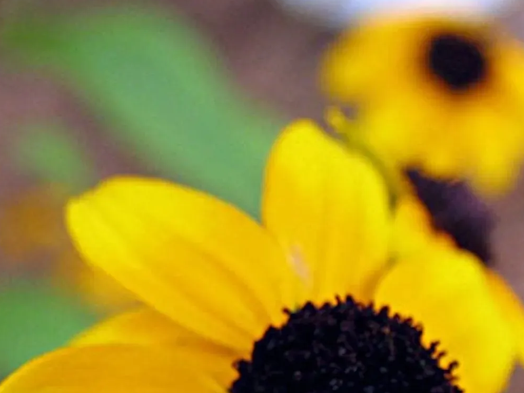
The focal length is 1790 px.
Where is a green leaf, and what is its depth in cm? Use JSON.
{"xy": [153, 92], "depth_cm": 18.7}
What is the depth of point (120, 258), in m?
0.101
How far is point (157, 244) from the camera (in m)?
0.103
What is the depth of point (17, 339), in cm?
20.4
